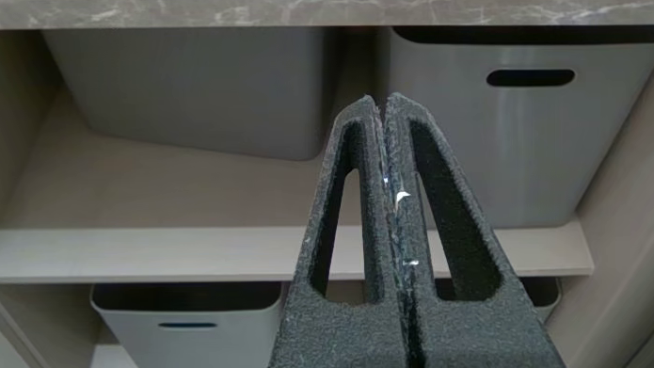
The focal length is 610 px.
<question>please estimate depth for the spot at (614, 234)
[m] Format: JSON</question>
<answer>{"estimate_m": 0.679}</answer>
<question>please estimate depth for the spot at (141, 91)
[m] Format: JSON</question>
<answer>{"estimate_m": 0.746}</answer>
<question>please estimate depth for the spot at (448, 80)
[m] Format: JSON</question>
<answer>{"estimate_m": 0.544}</answer>
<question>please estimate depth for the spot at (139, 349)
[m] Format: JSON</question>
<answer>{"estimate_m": 0.905}</answer>
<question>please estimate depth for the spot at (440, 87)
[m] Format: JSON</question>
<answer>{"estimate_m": 0.551}</answer>
